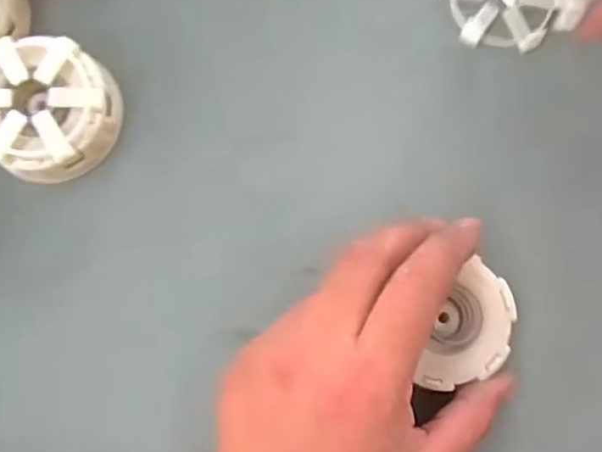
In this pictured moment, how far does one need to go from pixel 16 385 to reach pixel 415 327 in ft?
0.615

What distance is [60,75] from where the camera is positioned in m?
0.294

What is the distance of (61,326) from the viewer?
0.310 meters

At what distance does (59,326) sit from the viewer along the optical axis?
310 mm

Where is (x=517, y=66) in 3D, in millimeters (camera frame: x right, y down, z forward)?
(105, -76, 310)

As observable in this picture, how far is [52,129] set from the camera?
28.5 centimetres

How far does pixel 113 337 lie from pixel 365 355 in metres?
0.137

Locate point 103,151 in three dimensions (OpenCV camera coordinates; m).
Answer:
(-0.090, -0.034, 0.303)

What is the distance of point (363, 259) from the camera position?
0.843 ft

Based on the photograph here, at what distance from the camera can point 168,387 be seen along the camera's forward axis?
29.9 cm

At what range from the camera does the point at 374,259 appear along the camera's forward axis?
0.843ft

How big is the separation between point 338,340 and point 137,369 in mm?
115

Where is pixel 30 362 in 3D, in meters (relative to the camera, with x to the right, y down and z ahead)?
(-0.125, 0.064, 0.305)

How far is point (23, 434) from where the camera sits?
0.295 meters

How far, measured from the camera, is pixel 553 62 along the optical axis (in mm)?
310

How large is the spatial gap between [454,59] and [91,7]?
0.582 ft
